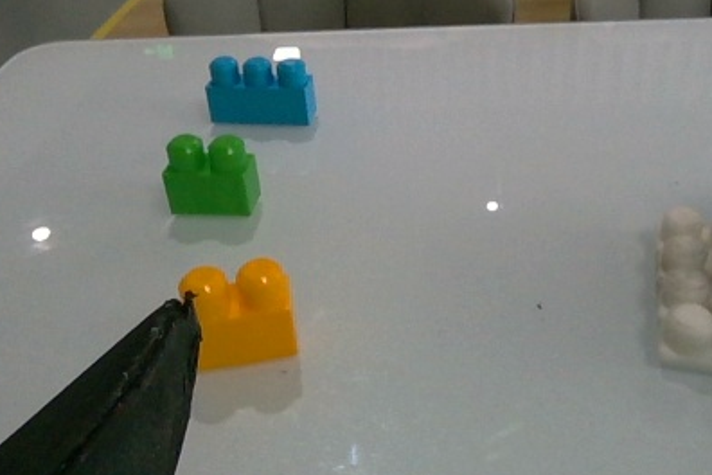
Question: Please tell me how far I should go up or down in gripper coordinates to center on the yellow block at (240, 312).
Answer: down by 0.219m

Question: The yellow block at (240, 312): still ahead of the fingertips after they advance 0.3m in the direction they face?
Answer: no

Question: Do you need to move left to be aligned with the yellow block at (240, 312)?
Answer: yes

